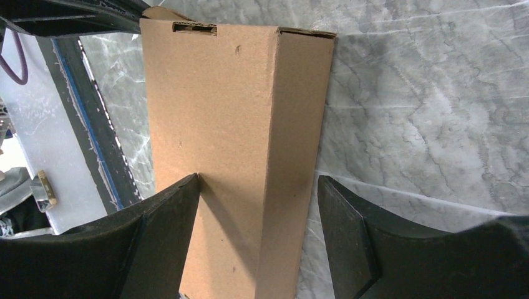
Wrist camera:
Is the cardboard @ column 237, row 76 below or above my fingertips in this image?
above

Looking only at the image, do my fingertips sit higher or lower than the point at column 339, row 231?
higher

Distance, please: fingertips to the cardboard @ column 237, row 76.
around 6.1 centimeters

